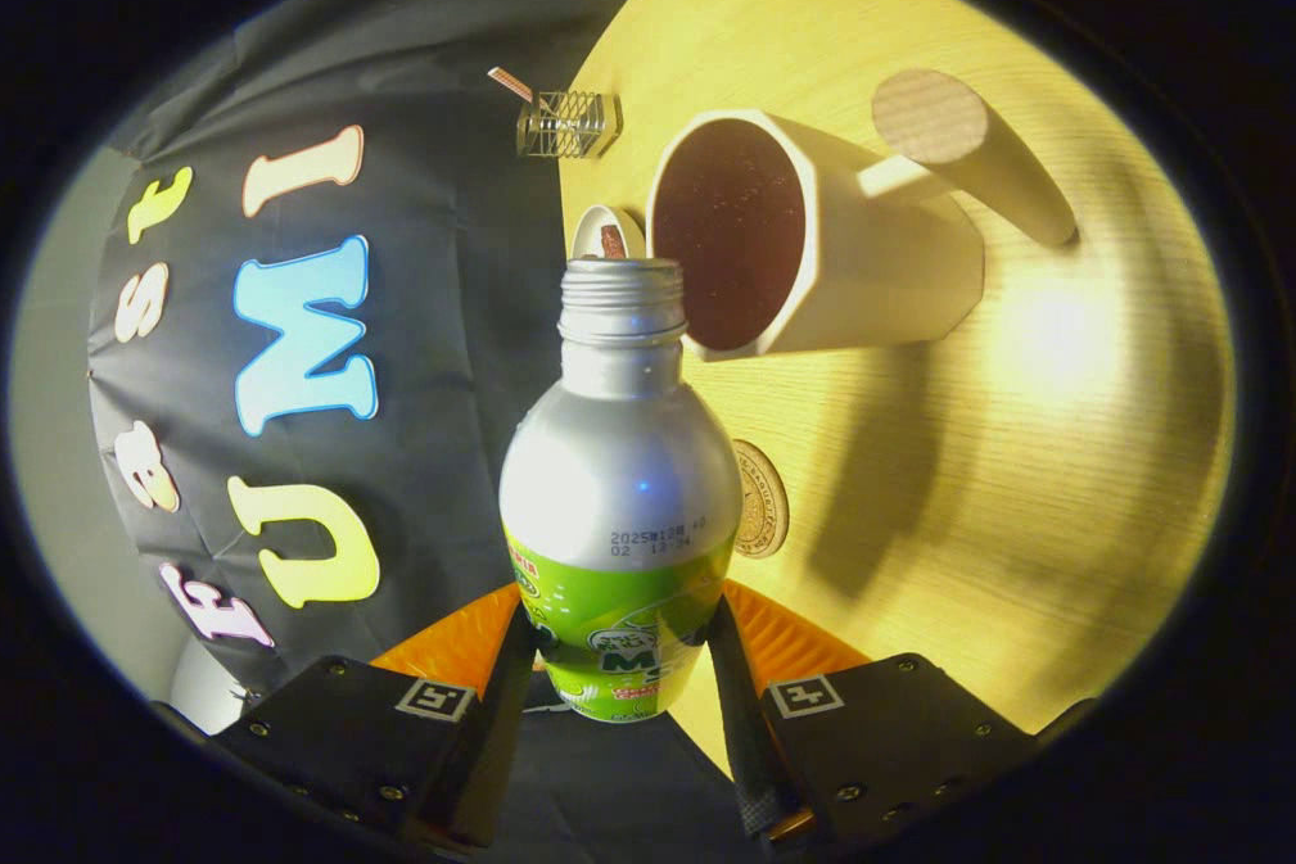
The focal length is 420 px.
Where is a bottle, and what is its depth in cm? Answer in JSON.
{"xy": [619, 487], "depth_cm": 8.3}
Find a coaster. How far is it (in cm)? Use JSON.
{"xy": [762, 528], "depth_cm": 31.8}
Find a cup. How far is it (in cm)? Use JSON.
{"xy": [831, 258], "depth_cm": 9.0}
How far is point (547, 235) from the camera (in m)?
0.651
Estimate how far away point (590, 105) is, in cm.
34.0
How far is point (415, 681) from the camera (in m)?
0.068
